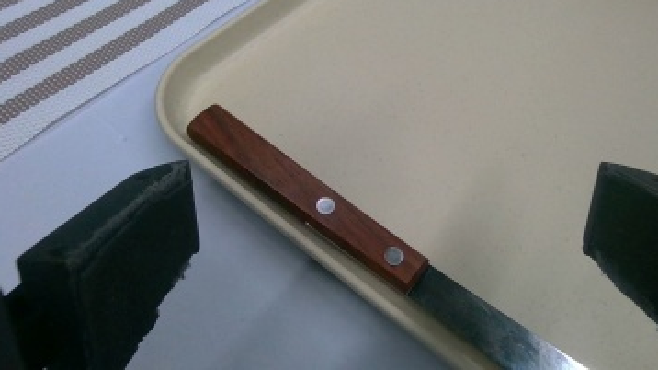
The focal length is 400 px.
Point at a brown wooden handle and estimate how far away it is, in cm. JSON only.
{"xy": [217, 131], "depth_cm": 14.7}
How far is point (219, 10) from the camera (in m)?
0.201
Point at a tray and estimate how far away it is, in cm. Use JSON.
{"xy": [475, 61], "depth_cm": 19.1}
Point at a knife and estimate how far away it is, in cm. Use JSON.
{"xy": [508, 343], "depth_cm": 11.7}
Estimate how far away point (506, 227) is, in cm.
14.5
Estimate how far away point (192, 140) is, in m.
0.151
